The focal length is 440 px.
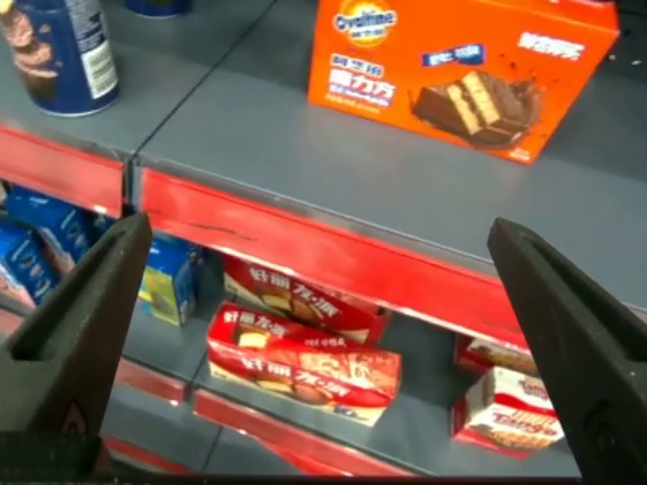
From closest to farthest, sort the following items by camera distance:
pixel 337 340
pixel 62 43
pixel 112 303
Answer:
pixel 112 303
pixel 62 43
pixel 337 340

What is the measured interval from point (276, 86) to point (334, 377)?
339 mm

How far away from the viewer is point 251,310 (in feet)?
1.845

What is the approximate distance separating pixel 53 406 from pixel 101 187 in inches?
10.52

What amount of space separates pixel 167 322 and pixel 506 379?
0.459 m

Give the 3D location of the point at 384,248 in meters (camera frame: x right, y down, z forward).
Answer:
(0.037, 0.003, 0.275)

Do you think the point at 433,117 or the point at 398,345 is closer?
the point at 433,117

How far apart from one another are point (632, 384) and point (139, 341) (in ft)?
2.125

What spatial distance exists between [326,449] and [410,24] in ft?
1.687

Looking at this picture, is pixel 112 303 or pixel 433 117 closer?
pixel 112 303

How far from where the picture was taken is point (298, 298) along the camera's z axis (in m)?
0.620

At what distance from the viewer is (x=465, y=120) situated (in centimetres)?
32.1

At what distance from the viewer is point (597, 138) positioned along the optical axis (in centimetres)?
38.0

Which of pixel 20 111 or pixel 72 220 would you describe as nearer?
pixel 20 111

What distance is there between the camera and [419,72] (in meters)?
0.302

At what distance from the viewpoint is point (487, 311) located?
0.280m

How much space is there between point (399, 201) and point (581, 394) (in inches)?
8.37

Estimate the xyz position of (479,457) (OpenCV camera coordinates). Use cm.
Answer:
(20.4, 28.3, 60.2)

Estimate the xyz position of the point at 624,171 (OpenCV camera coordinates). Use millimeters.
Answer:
(229, -54, 355)

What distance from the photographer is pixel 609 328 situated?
0.297ft

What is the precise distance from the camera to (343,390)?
54.4 centimetres

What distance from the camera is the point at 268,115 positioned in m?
0.332

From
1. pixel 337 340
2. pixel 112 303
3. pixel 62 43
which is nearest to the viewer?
pixel 112 303
